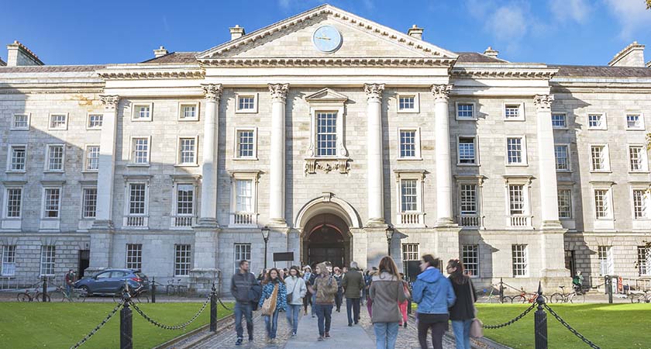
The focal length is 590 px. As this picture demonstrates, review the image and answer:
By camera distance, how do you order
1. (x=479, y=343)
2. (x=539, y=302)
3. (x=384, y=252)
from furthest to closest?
1. (x=384, y=252)
2. (x=479, y=343)
3. (x=539, y=302)

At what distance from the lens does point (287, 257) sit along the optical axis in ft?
92.3

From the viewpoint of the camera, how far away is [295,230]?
118 feet

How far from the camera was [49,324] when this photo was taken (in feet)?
58.2

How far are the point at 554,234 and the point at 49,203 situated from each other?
33.2 metres

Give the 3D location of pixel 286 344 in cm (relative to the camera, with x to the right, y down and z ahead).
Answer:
(-104, 451, 1567)

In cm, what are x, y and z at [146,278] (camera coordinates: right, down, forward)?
(-1056, 609, 3484)

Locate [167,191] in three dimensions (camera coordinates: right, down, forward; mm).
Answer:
(-10186, 1071, 38031)

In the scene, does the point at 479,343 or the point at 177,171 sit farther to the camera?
the point at 177,171

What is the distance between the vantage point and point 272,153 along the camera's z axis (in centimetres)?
3666

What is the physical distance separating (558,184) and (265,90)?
2039cm

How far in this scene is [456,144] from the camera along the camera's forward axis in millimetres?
38500

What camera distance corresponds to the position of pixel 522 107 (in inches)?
1542

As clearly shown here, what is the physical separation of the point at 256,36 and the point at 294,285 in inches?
918

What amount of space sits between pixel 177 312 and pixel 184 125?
709 inches

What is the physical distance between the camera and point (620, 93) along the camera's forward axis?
41.2 meters

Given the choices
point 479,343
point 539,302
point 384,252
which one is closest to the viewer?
point 539,302

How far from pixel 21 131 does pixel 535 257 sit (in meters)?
35.4

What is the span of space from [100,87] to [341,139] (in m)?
17.2

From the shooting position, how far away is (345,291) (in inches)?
732

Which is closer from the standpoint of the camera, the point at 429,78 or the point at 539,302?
the point at 539,302

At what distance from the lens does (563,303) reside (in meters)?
29.5
